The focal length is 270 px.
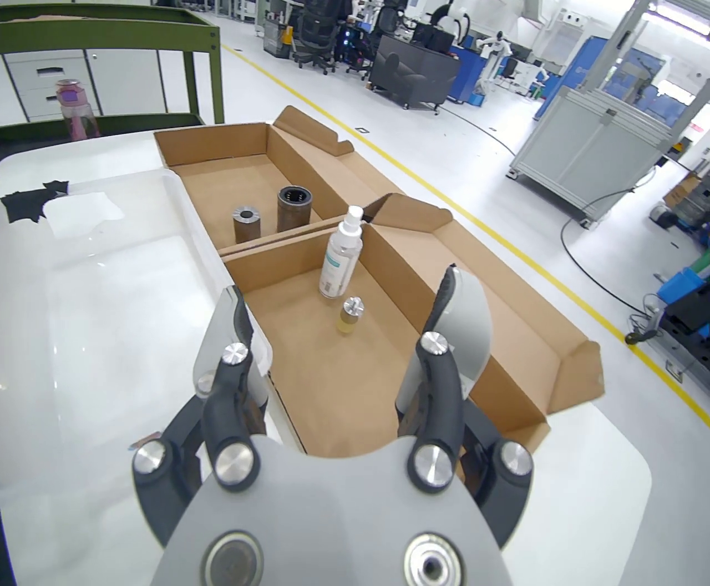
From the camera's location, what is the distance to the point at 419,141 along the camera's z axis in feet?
8.935

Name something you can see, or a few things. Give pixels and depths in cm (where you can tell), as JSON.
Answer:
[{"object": "green rack", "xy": [105, 14]}, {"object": "black cabinet", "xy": [413, 66], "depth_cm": 314.4}, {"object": "pink bottle", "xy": [76, 110], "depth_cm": 62.9}, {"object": "metal-framed enclosure", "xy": [589, 138], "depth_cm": 215.6}]

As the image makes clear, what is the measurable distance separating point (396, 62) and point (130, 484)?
4315 millimetres

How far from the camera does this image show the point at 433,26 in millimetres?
3054

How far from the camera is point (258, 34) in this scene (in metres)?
4.442

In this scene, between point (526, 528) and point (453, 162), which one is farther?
point (453, 162)

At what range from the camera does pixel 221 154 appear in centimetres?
53.0

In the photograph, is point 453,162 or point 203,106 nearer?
point 203,106

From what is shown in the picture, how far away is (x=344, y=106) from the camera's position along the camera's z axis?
287.6 cm

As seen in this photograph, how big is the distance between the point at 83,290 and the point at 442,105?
5.217 metres

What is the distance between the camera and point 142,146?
0.517m

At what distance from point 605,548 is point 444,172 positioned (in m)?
2.525

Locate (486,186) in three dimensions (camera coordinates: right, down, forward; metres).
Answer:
(1.264, -0.892, 2.403)

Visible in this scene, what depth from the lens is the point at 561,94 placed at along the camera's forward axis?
7.097ft

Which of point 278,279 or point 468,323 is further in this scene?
point 278,279

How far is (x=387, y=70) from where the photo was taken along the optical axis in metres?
3.375

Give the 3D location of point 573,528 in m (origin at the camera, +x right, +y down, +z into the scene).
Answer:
(0.250, 0.272, 0.263)

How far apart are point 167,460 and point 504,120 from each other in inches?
244.68
